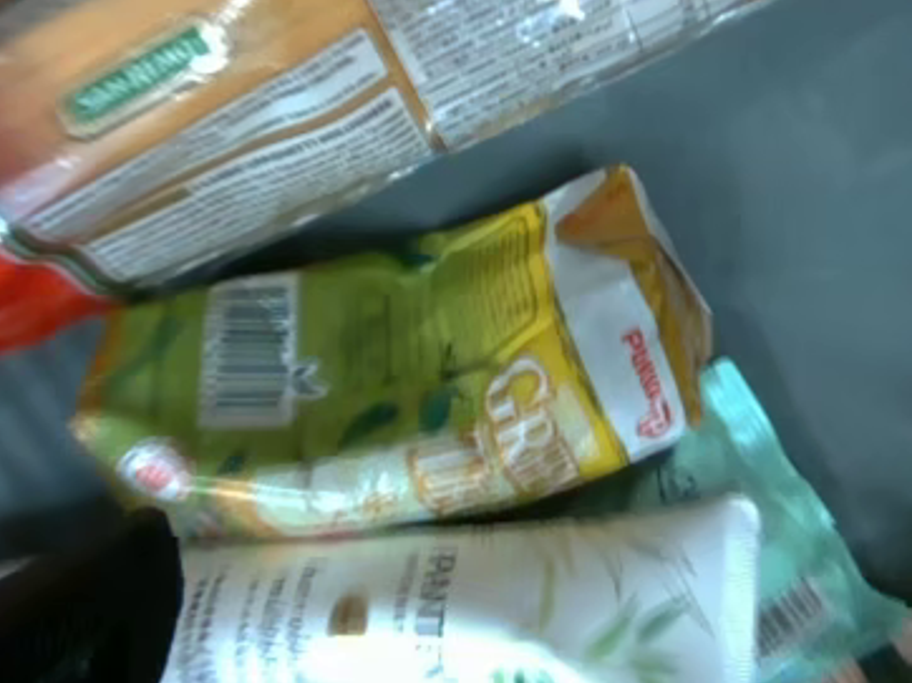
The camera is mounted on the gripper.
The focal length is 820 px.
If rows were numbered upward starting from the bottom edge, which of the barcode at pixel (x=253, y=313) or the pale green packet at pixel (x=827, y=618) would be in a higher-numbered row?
the barcode
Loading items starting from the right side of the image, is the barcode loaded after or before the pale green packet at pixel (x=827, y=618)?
after
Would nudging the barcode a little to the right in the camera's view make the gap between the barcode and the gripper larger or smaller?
smaller
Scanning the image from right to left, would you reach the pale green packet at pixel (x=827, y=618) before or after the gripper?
before
